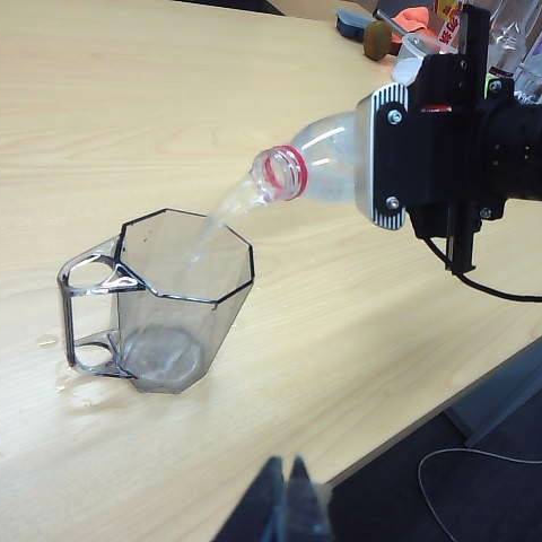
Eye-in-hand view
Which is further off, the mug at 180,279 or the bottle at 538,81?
The bottle
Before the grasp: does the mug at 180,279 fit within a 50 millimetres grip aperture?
Nope
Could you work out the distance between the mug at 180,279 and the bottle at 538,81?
1007 millimetres
